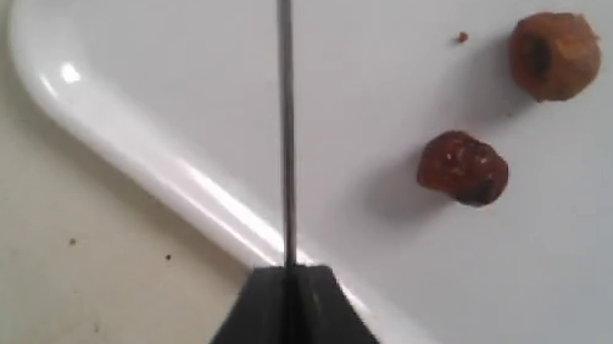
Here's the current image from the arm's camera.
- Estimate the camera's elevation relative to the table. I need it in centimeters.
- 19.5 centimeters.
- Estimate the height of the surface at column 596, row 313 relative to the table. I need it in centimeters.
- 0.0 centimeters.
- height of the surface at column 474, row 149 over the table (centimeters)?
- 1.8 centimeters.
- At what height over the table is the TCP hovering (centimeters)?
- 8.6 centimeters.
